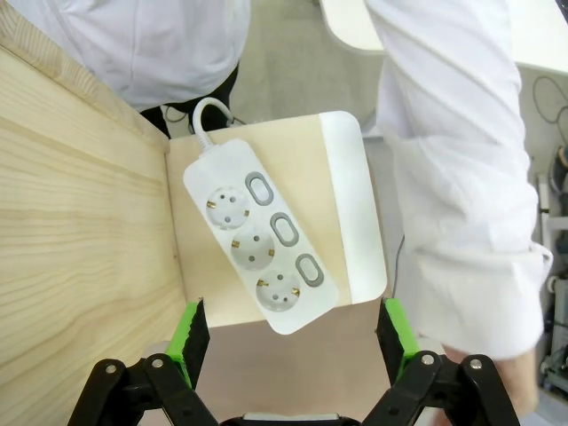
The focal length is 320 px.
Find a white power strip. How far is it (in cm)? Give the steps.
Location: (249, 217)
Opposite edges: (207, 151), (312, 320)
Apparent size = √((312 - 207)² + (320 - 151)²) = 199 px
Actual size ≈ 18.0 cm
Depth = focal length · actual size / apparent size = 320 · 18.0 / 199 = 28.9 cm
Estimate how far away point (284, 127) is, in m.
0.331
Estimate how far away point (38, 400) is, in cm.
8.2
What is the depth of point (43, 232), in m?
0.114
